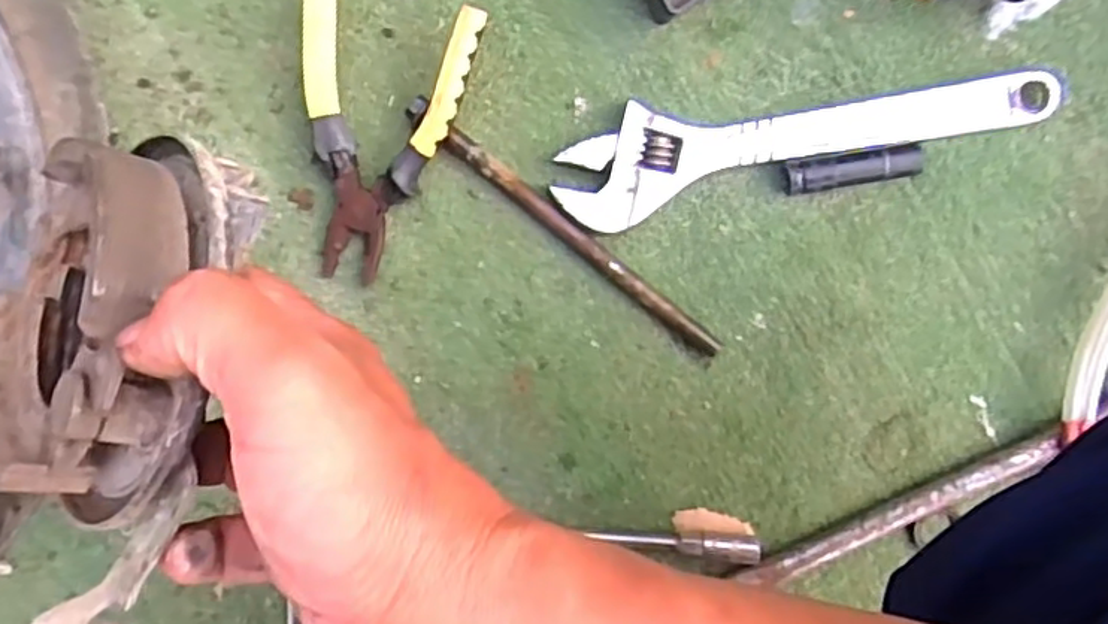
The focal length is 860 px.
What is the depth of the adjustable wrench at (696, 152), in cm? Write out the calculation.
Edges: (553, 200), (1052, 71)
True size parallel to the image plane ≈ 29.3 cm
Size in pixels = sqrt((1052 - 553)^2 + (200 - 71)^2) = 515 px
Distance = focal length * true size / size in pixels = 860 * 29.3 / 515 = 48.9 cm
